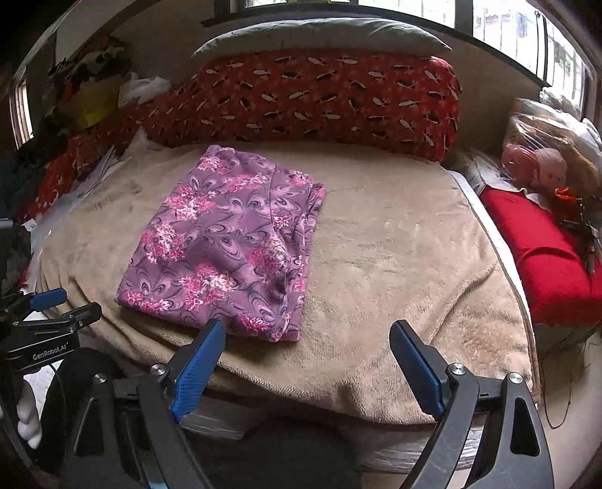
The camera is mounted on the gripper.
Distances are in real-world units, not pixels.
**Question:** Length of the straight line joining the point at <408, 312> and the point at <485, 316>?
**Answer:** Approx. 4.4 in

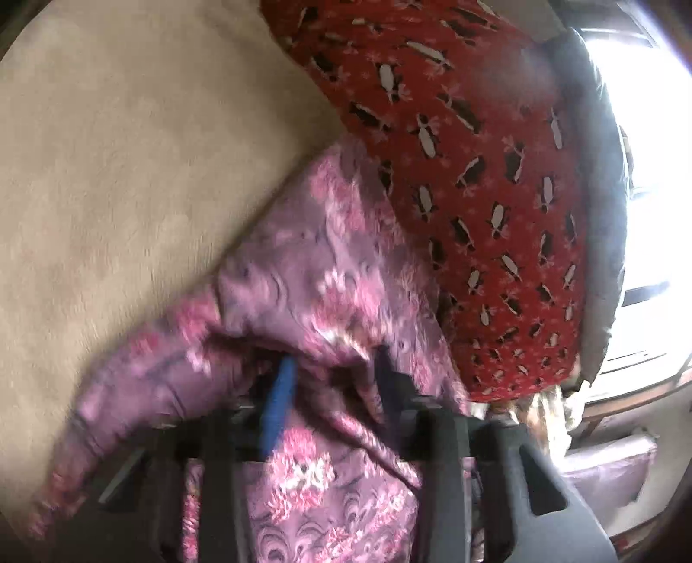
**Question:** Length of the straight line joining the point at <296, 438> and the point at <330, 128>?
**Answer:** Approx. 8.8 in

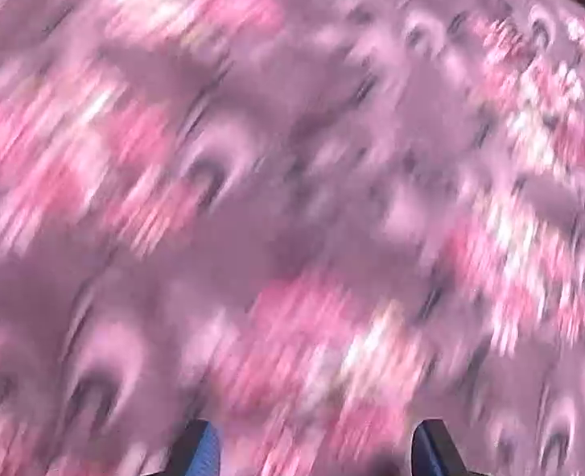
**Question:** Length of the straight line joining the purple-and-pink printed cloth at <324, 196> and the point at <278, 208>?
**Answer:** Approx. 0.5 in

